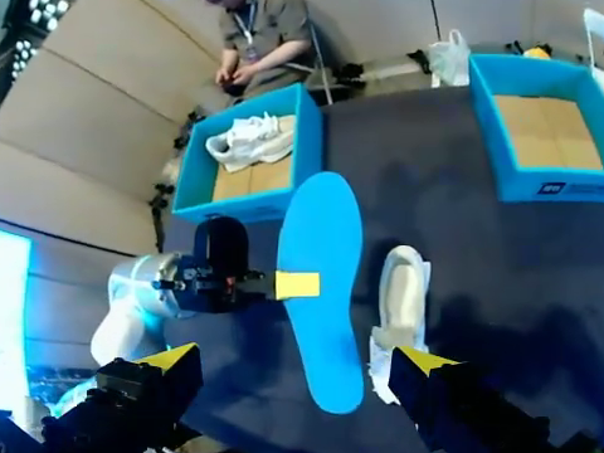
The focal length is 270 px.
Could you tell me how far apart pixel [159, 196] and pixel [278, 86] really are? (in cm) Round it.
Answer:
Around 170 cm.
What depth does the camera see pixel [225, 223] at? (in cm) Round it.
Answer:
Around 30 cm.
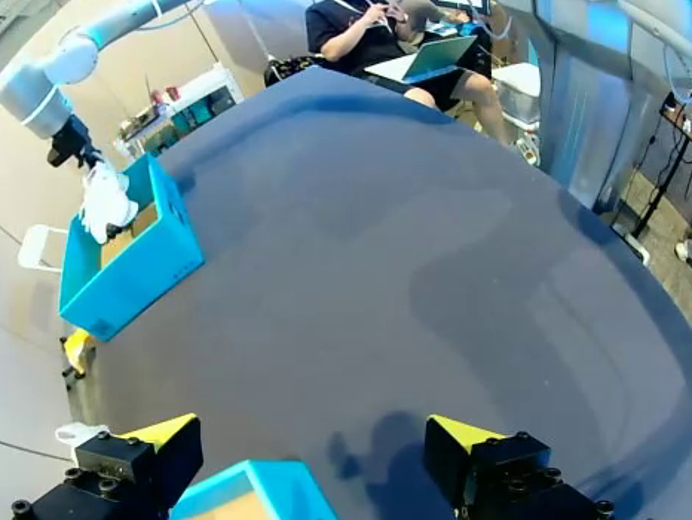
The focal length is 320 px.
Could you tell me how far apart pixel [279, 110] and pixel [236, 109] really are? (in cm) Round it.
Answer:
Around 22 cm.
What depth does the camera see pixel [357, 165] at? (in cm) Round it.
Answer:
Around 63 cm.
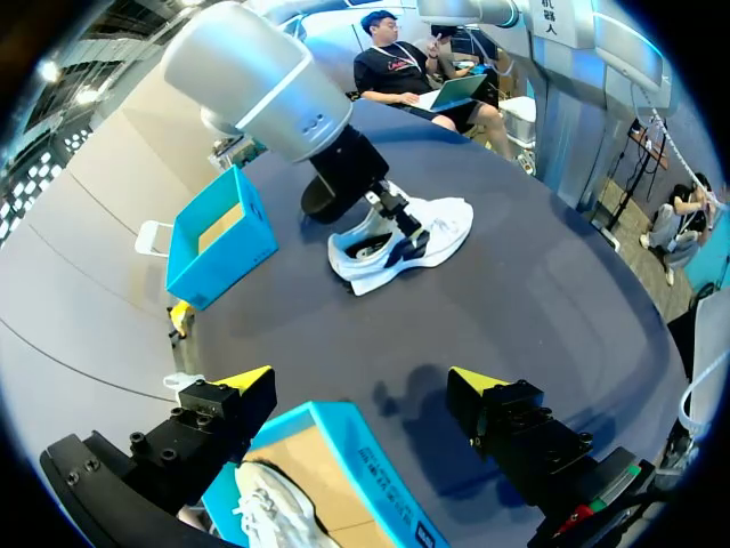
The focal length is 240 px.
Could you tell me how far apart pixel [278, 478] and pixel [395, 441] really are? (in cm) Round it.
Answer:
Around 22 cm.
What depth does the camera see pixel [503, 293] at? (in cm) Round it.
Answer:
Around 37 cm.
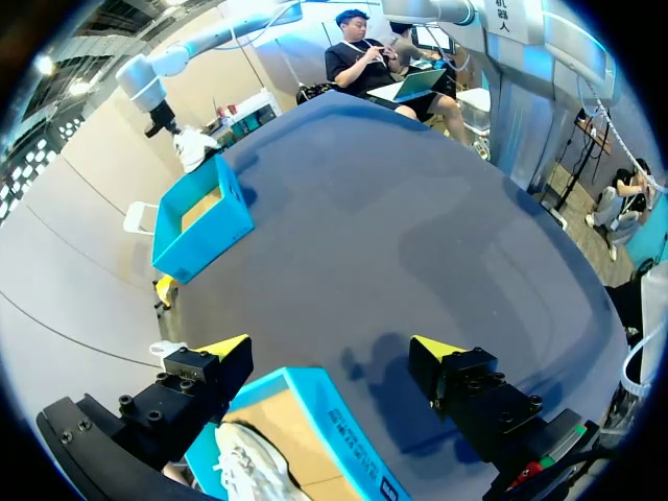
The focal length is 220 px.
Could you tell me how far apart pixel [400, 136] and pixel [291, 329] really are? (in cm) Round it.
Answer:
Around 63 cm.
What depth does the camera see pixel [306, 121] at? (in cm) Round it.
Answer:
Around 82 cm.
